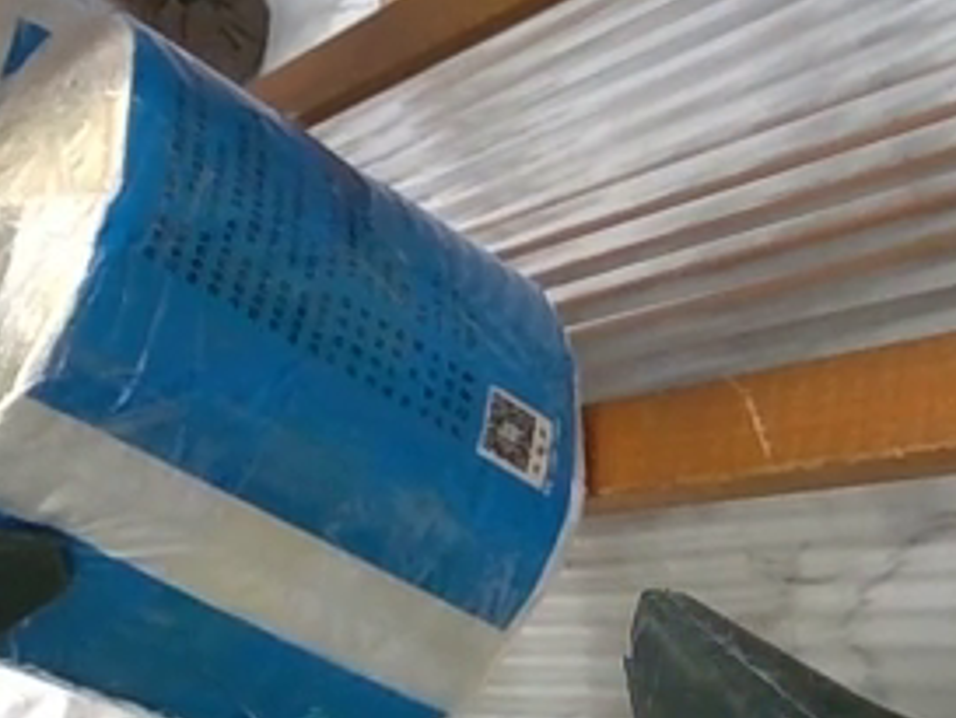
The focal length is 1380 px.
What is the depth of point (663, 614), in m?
0.14
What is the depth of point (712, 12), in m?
0.49
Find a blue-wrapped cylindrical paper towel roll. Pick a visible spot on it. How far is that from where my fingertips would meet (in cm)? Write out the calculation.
Where the fingertips would meet: pixel (229, 634), depth ≈ 14.9 cm
Blue-wrapped cylindrical paper towel roll: pixel (288, 411), depth ≈ 20.1 cm
Ahead = object depth − fingertip depth = 20.1 − 14.9 = 5.2 cm
Right of the fingertips ≈ 0.7 cm
Down from the fingertips ≈ -2.6 cm
Straight-line distance = √(ahead² + right² + down²) = √(5.2² + 0.7² + (-2.6)²) = 5.9 cm
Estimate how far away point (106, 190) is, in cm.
18.6
